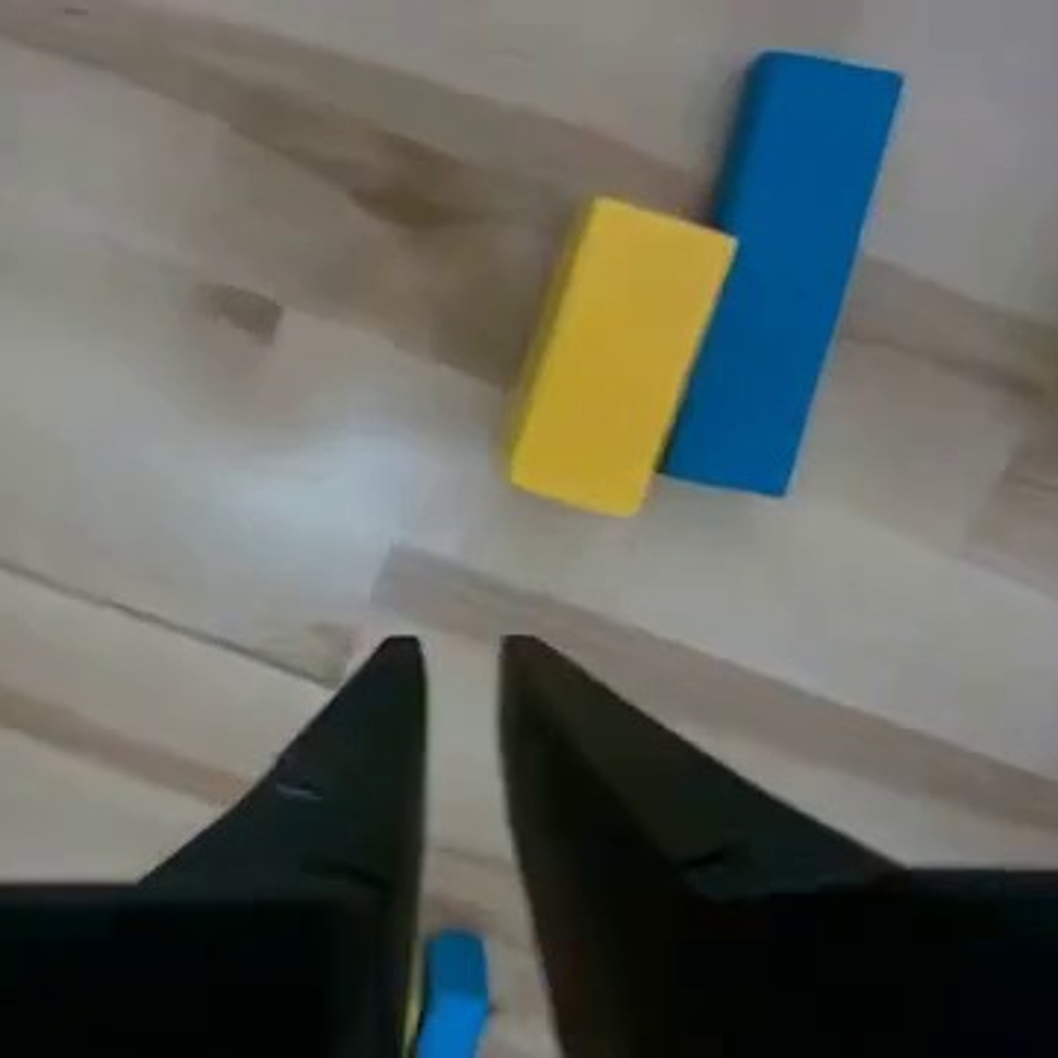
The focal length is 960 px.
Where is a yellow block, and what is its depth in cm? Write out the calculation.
Position in the image: (624, 351)
Endpoints: (559, 501), (662, 213)
Span in the image = √((662 − 559)² + (501 − 213)²) = 306 px
True span ≈ 6.1 cm
Depth = focal length × true span / span in the image = 960 × 6.1 / 306 = 19.1 cm
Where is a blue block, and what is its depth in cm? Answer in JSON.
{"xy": [783, 271], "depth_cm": 20.1}
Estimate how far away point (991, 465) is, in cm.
22.4
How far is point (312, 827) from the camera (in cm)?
6.4
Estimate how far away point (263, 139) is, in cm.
21.4
